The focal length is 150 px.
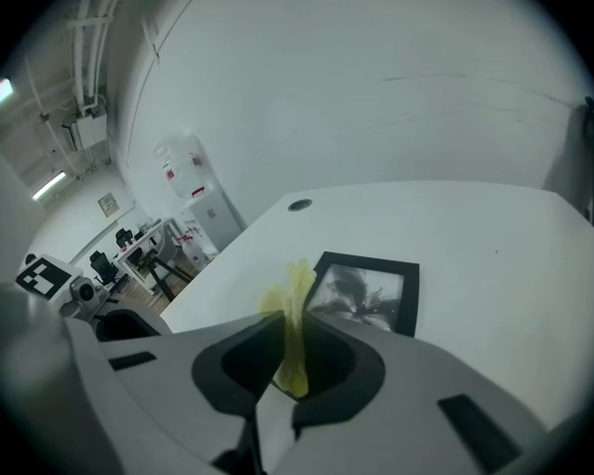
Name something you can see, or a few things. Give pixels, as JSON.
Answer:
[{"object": "yellow fabric cloth", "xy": [296, 283]}]

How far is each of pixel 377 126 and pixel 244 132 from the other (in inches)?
25.08

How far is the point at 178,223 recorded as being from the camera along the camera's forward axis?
192.5 cm

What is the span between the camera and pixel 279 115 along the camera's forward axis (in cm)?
55.7

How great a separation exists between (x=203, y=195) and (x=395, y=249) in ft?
3.745

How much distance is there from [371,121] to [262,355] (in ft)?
2.230

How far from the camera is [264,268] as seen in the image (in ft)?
0.762

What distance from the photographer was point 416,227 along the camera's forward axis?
7.59 inches

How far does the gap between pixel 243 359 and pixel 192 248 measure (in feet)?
6.141

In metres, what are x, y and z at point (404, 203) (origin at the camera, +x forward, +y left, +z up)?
(0.252, -0.210, 0.067)

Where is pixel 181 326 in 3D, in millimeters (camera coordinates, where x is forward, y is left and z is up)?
(176, 177, -137)

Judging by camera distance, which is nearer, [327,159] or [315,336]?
[315,336]

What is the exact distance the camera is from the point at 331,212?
31.2 centimetres

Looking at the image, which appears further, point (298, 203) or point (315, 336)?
point (298, 203)

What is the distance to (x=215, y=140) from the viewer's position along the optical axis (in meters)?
0.777

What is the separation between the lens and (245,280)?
22.3cm

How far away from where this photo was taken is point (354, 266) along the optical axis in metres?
0.166

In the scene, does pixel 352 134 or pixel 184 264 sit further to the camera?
pixel 184 264
